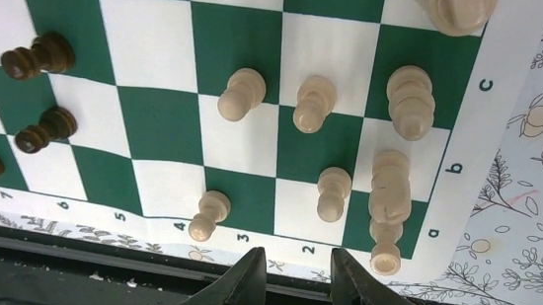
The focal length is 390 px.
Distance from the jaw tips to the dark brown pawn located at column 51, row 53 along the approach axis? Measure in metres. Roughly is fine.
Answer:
approx. 0.07 m
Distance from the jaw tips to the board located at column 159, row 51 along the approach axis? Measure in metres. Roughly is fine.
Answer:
approx. 0.07 m
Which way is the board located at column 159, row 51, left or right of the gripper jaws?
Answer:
left
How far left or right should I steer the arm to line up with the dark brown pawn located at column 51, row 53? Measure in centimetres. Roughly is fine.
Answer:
10 cm to the left
